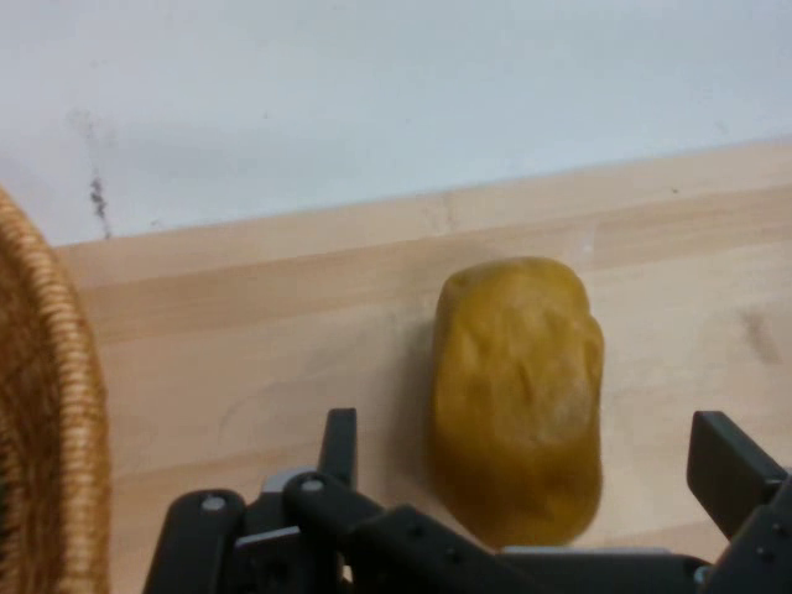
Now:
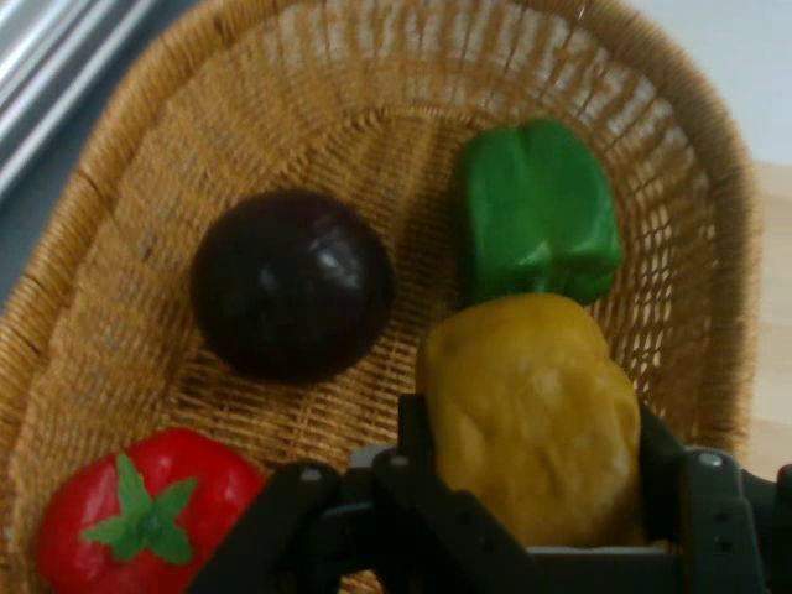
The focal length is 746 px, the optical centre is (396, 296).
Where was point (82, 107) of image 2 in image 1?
out of view
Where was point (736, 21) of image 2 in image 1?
[188, 64]
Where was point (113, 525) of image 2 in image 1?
out of view
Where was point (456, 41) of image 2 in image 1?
out of view
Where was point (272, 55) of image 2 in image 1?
out of view
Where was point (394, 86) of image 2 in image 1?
out of view
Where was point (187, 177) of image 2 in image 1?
out of view
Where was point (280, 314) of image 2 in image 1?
out of view
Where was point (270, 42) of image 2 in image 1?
out of view
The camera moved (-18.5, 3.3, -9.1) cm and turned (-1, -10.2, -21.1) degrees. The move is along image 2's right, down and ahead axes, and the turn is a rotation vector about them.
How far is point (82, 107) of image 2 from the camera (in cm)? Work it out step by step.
In image 1: out of view, so can't triangulate
Depth by eye ≈ 39.3 cm
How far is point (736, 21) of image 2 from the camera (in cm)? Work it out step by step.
In image 1: (188, 64)
Lens distortion: small
With the camera's turn undone = (188, 64) rotated by (1, 10.2, 21.1) degrees = (419, 21)
Shift in x = 419 − 736 = -317 px
Pixels from centre = 419 − 396 = 23 px
Depth = (focal length × move right − pixels from centre × move ahead) ÷ shift = (746 × (-18.5) − 23 × (-9.1)) ÷ (-317) = (-13801 − (-209.3)) ÷ (-317) = -13591.7 ÷ (-317) = 42.9 cm
